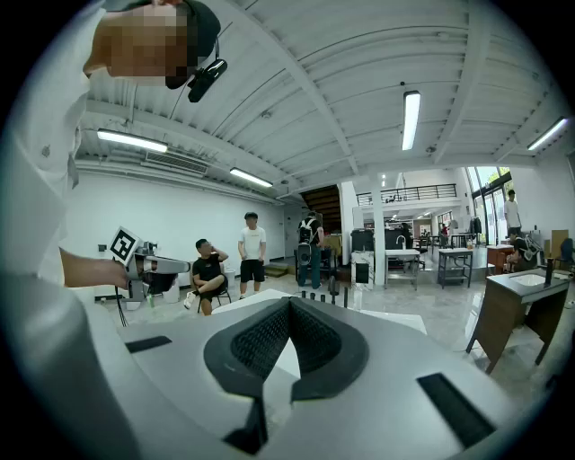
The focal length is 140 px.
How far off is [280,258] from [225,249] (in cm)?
225.7

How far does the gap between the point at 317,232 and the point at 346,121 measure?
6.657 feet

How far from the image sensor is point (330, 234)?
143.03 inches

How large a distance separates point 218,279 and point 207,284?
0.15 metres

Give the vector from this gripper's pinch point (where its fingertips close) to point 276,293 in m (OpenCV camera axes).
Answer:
(-0.171, 0.629, 1.289)

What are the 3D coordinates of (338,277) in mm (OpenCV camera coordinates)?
(1124, 1134, 3135)

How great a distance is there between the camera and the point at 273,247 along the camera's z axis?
477.9cm

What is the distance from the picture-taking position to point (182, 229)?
2.46m

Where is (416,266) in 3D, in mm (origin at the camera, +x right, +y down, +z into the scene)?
(2895, 825, 2447)

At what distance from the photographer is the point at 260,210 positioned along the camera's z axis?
430.1 centimetres

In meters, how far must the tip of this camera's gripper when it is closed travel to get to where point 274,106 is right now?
2.10

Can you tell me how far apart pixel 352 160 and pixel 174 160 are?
131.68 inches

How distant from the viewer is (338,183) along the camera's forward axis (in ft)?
11.14

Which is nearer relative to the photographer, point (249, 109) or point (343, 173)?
point (249, 109)

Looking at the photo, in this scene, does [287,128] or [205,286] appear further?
[287,128]

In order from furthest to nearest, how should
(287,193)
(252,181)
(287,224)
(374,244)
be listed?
(287,224) > (287,193) > (252,181) > (374,244)

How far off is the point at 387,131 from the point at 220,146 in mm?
2752

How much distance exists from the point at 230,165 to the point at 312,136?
1.82 m

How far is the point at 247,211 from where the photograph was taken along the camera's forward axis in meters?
3.89

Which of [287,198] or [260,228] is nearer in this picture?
[260,228]

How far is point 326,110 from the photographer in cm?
130.5

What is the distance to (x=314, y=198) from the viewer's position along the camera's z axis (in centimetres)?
424.4

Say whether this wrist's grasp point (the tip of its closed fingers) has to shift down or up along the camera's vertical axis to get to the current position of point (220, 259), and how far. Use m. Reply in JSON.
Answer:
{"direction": "down", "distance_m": 0.372}

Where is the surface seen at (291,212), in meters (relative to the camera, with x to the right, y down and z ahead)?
(-0.037, -0.735, 5.282)

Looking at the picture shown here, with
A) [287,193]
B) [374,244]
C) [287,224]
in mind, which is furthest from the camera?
[287,224]

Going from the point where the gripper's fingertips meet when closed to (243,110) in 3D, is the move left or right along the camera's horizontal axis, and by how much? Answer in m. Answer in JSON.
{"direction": "left", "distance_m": 0.642}

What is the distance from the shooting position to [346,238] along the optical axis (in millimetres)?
3374
